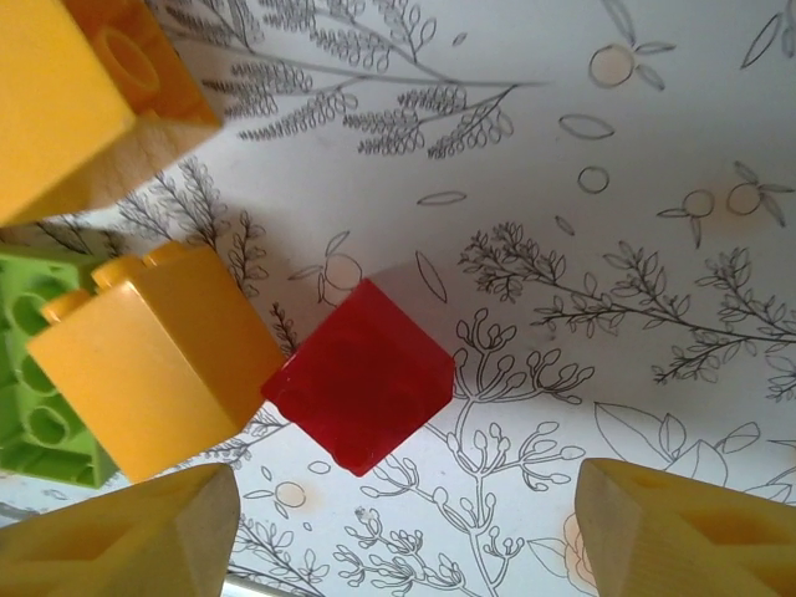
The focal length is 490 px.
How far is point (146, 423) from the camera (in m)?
0.104
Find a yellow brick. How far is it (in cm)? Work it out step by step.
Pixel: (156, 373)
Edges: (97, 270), (227, 438)
Apparent span = √((227 − 97)² + (438 − 270)²) = 212 px
True span ≈ 4.4 cm
Depth = focal length × true span ÷ apparent span = 490 × 4.4 ÷ 212 = 10.2 cm
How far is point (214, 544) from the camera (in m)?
0.083
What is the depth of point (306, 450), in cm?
13.6
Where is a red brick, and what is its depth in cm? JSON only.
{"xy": [362, 392], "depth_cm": 10.4}
